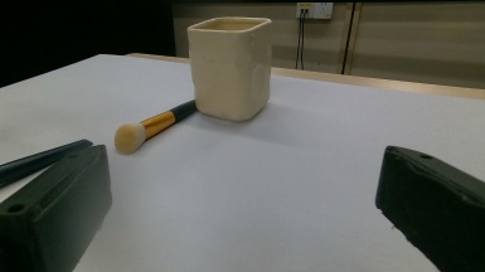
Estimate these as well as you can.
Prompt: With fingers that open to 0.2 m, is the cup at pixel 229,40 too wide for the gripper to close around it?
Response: No

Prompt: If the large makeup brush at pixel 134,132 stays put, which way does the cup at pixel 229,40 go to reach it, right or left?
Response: Left

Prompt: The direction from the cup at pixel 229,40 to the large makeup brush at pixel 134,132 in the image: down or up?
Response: Down

